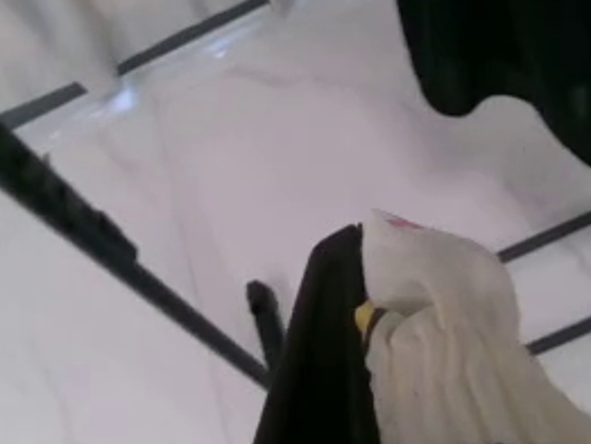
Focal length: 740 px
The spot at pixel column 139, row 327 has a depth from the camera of 1.2 m.
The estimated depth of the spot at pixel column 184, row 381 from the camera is 1.1 m.
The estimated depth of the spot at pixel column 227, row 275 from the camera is 1.2 m.
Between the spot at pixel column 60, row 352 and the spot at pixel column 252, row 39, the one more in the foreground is the spot at pixel column 60, row 352.
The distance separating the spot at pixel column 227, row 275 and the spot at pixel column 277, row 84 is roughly 0.4 m.
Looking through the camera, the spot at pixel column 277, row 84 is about 1.4 m away.
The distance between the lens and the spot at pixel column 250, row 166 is 1.3 m.
